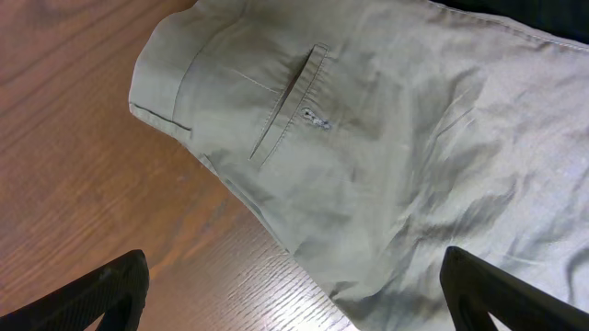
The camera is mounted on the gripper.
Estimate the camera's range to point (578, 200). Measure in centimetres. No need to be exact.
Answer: 23
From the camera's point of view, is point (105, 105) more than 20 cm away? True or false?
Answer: true
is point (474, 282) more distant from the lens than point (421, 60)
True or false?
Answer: false
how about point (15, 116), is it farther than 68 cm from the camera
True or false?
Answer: false
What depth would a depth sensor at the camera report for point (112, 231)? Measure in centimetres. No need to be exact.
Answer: 29
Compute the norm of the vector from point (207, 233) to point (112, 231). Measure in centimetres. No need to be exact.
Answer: 10
